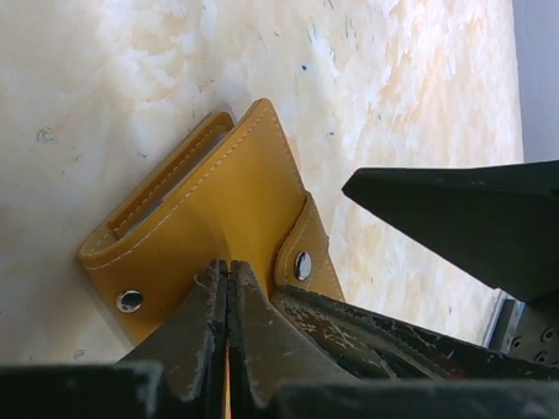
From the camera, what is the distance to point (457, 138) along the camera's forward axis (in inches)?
15.68

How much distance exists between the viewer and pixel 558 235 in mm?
170

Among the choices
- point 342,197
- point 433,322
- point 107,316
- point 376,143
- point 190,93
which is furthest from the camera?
point 433,322

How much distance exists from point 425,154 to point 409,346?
0.222 metres

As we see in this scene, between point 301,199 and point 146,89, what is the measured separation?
67mm

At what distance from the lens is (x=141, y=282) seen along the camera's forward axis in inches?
5.18

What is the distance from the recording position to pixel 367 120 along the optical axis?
0.884ft

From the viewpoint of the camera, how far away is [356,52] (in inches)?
10.07

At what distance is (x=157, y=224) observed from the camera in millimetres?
132

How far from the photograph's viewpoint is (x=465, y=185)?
0.174m

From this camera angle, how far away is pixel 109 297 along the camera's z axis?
130 millimetres

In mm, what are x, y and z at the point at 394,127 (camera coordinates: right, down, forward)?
(62, -45, 299)

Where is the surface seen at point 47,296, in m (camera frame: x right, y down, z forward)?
(-0.056, 0.021, 0.123)

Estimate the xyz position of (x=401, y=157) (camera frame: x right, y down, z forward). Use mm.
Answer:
(68, -30, 310)

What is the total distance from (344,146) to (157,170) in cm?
12.1

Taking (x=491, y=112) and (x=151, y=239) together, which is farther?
(x=491, y=112)

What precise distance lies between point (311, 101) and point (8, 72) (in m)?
0.133

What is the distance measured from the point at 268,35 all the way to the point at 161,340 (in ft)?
0.454

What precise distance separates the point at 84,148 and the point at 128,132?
0.050 ft

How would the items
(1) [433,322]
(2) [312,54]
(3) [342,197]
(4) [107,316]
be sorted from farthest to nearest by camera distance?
(1) [433,322] > (3) [342,197] > (2) [312,54] > (4) [107,316]

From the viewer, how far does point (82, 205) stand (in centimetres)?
13.0

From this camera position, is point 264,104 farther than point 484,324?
No

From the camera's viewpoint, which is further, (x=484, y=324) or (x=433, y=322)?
(x=484, y=324)
